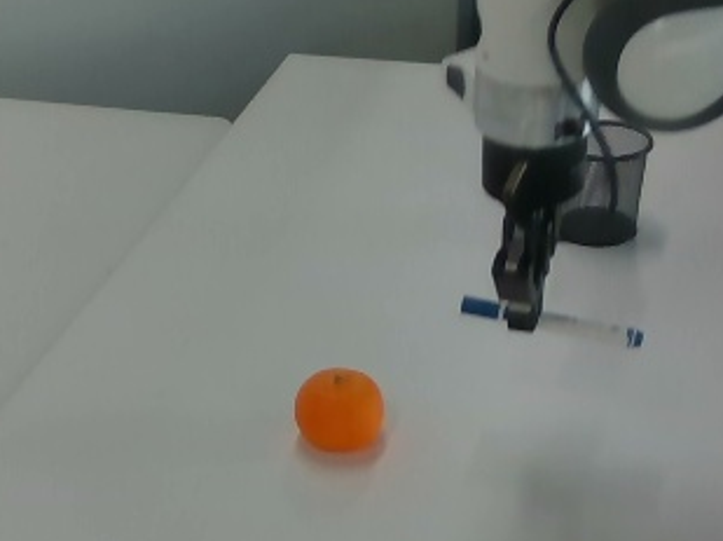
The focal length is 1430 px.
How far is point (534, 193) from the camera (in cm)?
102.4
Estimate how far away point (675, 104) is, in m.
0.85
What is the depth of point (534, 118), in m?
0.98
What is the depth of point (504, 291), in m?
1.08
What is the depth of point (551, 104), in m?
0.97
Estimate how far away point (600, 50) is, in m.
0.86
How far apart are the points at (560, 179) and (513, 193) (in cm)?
3.4
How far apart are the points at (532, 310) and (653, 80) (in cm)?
29.3
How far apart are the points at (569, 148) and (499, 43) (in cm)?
9.7
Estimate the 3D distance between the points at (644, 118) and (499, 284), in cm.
21.4
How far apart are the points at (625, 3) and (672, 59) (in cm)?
4.4
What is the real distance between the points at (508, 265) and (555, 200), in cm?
5.7
